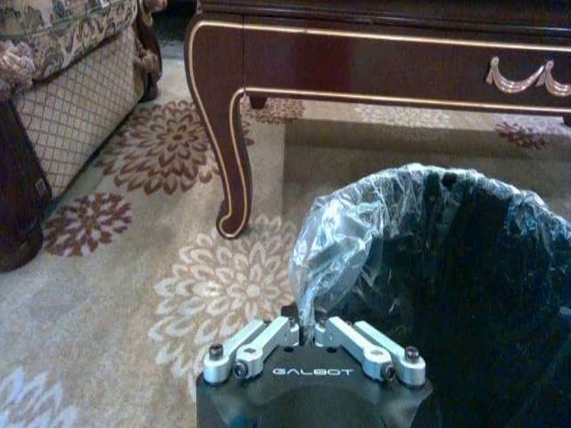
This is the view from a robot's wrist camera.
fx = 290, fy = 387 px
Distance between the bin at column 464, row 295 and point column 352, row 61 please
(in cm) The distance is about 43.7 cm.
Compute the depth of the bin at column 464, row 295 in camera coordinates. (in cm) Approximately 24.4 cm.
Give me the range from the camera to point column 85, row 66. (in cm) 86.8 cm or so.
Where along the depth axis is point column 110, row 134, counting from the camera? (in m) I'd estimate 1.106 m.
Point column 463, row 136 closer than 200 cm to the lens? Yes.
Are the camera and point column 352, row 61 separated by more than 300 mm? Yes.
